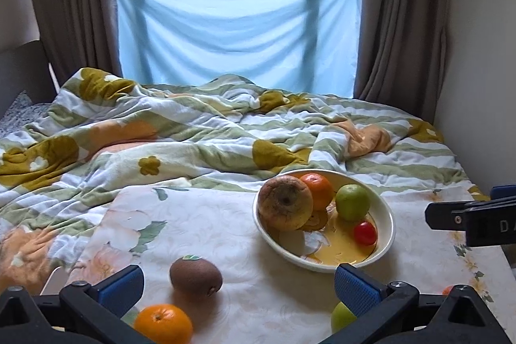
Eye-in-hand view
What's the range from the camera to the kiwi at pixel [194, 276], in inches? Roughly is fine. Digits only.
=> 12
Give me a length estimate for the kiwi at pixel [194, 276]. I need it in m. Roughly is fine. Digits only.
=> 0.06
